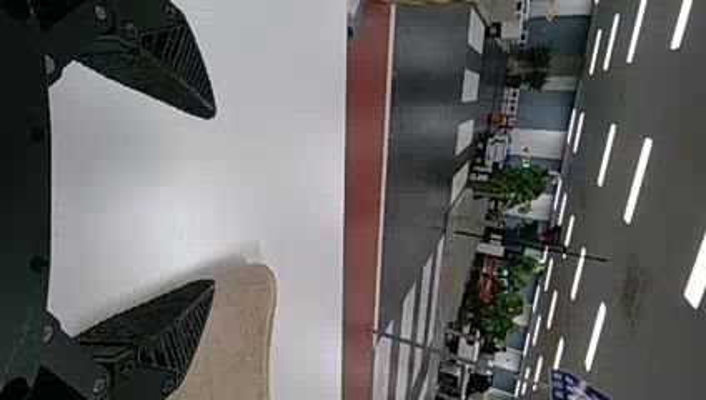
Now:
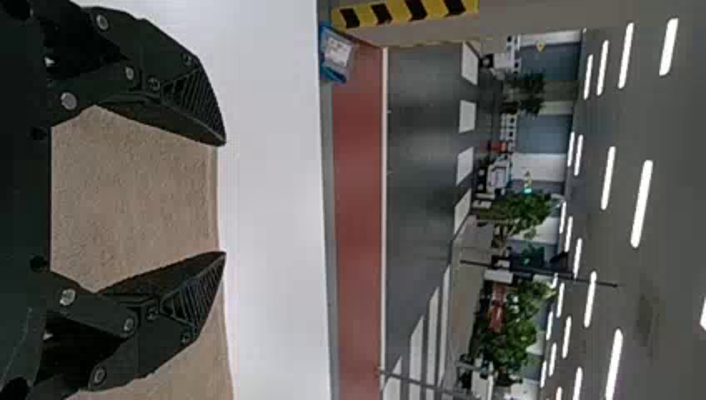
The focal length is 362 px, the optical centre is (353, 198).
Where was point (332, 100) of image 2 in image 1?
hidden
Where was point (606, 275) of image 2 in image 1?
[596, 251]
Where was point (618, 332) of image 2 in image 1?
[602, 305]
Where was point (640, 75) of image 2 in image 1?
[649, 50]
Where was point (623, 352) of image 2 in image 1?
[605, 324]
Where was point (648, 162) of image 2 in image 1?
[648, 140]
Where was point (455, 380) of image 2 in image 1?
[443, 345]
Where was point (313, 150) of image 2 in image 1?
[339, 62]
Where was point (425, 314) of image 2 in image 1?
[418, 280]
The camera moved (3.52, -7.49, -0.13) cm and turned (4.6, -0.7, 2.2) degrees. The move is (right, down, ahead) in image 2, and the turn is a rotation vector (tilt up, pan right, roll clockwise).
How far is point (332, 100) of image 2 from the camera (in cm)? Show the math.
Same point in image 1: hidden, so can't triangulate
Depth ≈ 229.0 cm
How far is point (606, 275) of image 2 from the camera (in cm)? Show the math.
Same point in image 1: (596, 251)
Lens distortion: small
Corrected for the turn = (596, 251) rotated by (-4.6, 0.7, -2.2) degrees = (608, 272)
Disparity in y = 272 − 275 = -3 px, too small to triangulate
Depth ≈ 687.5 cm
